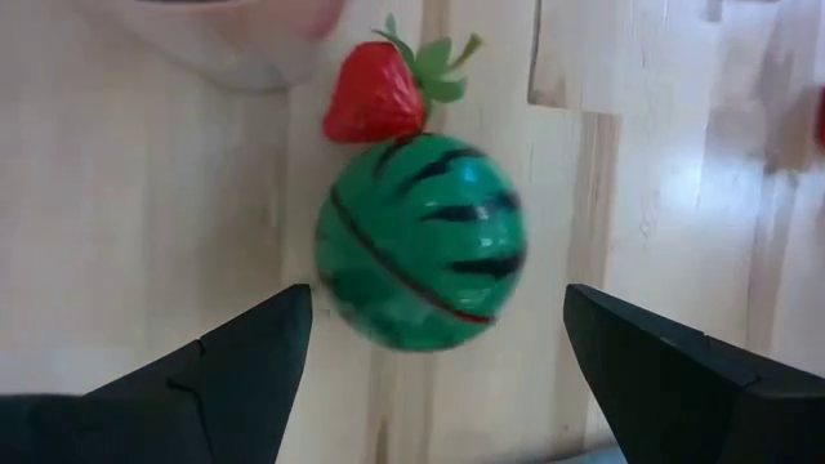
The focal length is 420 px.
- In the camera frame, which vertical direction should the end effector take to avoid the red strawberry @ [375, 96]: down or up?
- Down.
- Looking at the picture, is the red strawberry @ [375, 96] to the right or to the left of the fingertips?
- Left.
- On screen, must the striped green toy watermelon @ [422, 242] move down or up to reach the red strawberry @ [375, 96]?
- Up.
